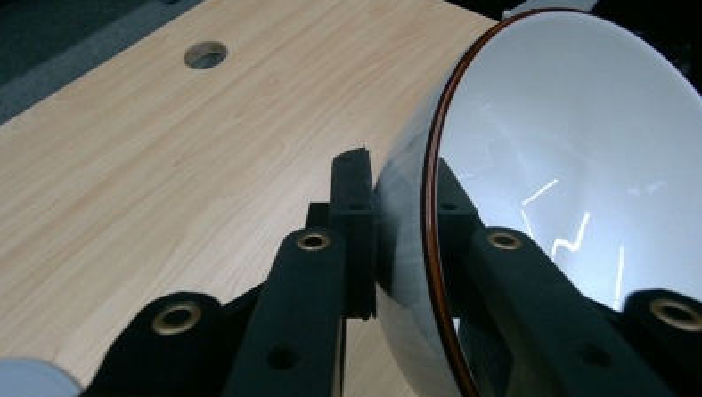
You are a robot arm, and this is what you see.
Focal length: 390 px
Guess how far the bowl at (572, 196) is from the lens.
about 17.2 cm

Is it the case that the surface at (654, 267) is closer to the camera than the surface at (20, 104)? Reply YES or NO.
YES

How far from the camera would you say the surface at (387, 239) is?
about 9.4 cm

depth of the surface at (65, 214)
about 33.6 cm

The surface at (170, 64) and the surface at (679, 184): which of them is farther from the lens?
the surface at (170, 64)

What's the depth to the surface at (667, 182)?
about 15.8 cm

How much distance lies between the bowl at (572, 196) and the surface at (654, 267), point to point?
about 4.3 cm

